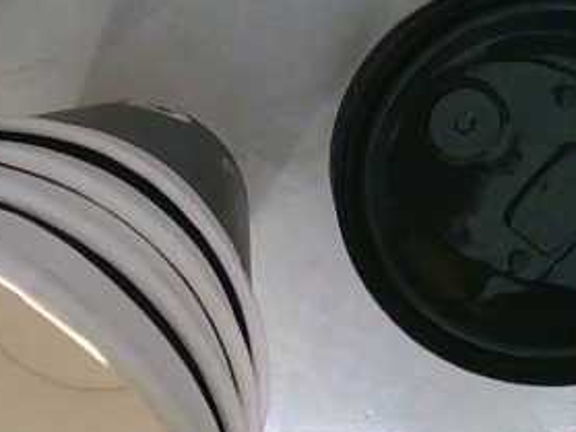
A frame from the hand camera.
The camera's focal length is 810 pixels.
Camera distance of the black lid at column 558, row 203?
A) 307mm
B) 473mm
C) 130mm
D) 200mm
D)

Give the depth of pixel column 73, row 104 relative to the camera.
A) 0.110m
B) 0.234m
B)

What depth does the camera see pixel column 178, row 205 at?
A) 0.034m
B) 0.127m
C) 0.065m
B)

